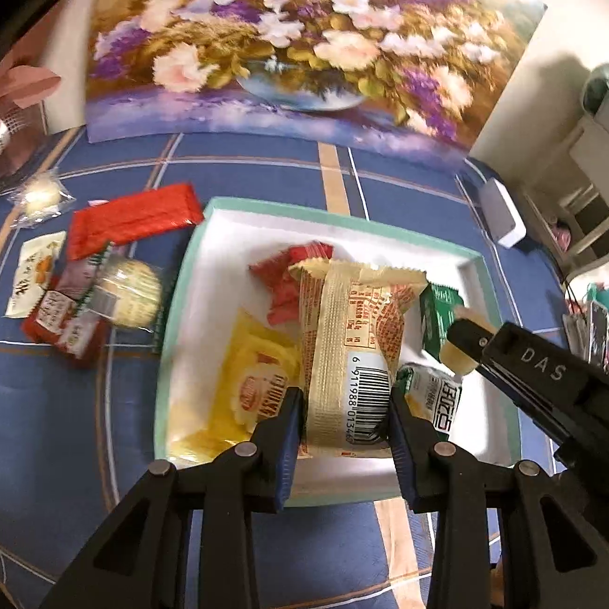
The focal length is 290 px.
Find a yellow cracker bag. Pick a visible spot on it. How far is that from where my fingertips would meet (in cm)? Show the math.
Where the fingertips would meet: pixel (340, 396), depth ≈ 13.1 cm
Yellow cracker bag: pixel (354, 307), depth ≈ 10.8 cm
Forward = object depth - fingertip depth = 10.8 - 13.1 = -2.3 cm
Right of the fingertips ≈ 0.5 cm
Down from the fingertips ≈ -4.0 cm
Straight-line distance = √(forward² + right² + down²) = √((-2.3)² + 0.5² + (-4.0)²) = 4.6 cm
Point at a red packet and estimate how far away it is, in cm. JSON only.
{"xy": [130, 219], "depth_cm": 17.1}
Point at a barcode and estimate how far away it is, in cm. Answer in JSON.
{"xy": [372, 402], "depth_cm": 10.2}
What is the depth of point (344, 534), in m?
0.17
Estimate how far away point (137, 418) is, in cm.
15.8
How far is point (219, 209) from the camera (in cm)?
22.1
